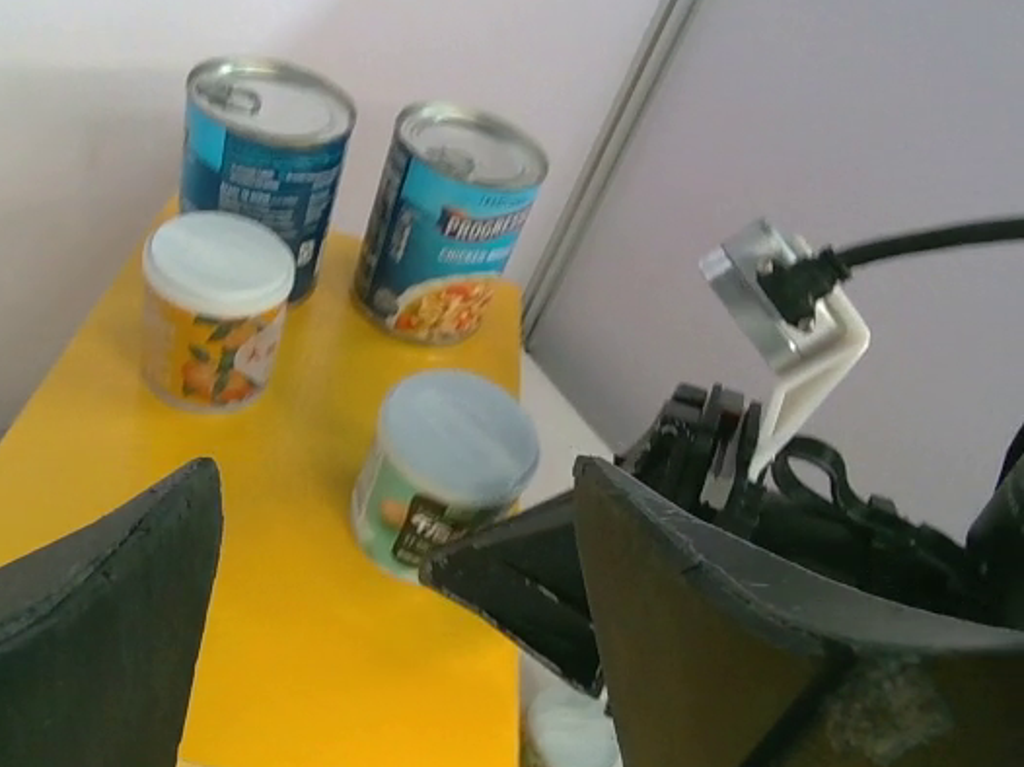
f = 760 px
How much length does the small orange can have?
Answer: 0.093 m.
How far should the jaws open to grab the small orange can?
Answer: 0.061 m.
